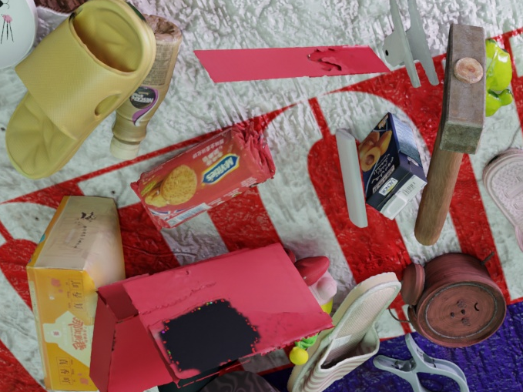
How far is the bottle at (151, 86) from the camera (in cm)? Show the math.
Edges: (165, 18), (121, 159)
Actual span ≈ 16.3 cm
Span in pixels = sqrt((165 - 121)^2 + (159 - 18)^2) = 148 px
Focal length ≈ 710 px
Distance = focal length * actual span / span in pixels = 710 * 16.3 / 148 = 78.2 cm
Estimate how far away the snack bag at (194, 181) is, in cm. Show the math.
Edges: (143, 207), (266, 143)
Actual span ≈ 16.2 cm
Span in pixels = sqrt((266 - 143)^2 + (207 - 143)^2) = 139 px
Distance = focal length * actual span / span in pixels = 710 * 16.2 / 139 = 82.7 cm
